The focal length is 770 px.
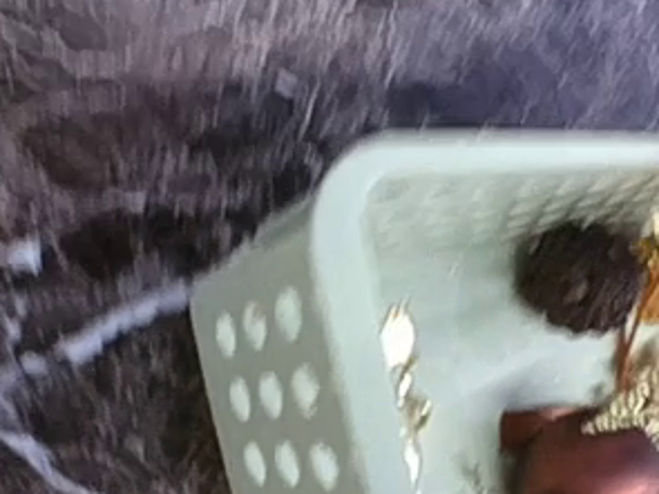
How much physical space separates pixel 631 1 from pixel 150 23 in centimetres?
26.6

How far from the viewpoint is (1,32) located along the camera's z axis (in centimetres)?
18.2

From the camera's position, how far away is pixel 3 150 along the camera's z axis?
0.176 m

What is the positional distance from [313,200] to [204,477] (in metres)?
0.095

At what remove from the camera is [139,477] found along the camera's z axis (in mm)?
175

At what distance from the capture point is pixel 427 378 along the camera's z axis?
225mm

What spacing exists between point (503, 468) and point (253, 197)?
116 millimetres

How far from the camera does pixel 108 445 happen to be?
174 millimetres

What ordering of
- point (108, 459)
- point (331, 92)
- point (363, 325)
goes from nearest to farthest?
point (363, 325) → point (108, 459) → point (331, 92)

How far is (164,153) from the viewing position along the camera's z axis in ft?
0.657

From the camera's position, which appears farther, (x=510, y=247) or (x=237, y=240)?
(x=510, y=247)

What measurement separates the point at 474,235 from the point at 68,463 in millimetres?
130

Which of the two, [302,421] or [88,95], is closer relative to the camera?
[302,421]

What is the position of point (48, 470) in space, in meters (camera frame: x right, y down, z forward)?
(-0.066, 0.050, 0.164)

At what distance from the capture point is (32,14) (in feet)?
0.616

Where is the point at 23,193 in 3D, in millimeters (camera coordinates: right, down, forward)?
(-74, -14, 176)

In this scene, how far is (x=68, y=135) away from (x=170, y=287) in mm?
47

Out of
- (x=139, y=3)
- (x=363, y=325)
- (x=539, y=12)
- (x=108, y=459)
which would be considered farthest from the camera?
(x=539, y=12)

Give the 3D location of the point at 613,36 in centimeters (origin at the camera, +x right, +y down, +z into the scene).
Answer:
(13.4, -10.3, 34.3)

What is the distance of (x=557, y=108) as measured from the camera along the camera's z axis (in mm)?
301

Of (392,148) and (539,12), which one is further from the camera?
(539,12)

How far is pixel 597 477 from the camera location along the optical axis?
204mm
